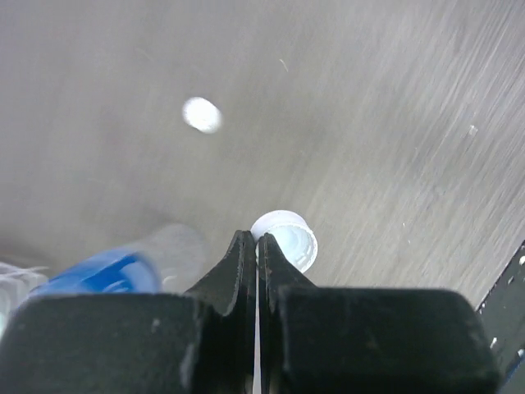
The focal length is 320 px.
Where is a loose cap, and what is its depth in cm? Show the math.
Pixel: (202, 114)
Edge pixels: (184, 104), (221, 126)
Span in pixels = sqrt((221 - 184)^2 + (126 - 104)^2) = 43 px
Actual span: about 4.7 cm
Depth = focal length * actual span / span in pixels = 320 * 4.7 / 43 = 35.0 cm
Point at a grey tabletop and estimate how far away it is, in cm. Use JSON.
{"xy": [369, 123], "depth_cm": 32.0}
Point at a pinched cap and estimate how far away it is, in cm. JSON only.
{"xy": [286, 238], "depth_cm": 15.0}
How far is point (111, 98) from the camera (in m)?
0.357
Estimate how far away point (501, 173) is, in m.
0.308
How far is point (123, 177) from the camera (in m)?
0.368
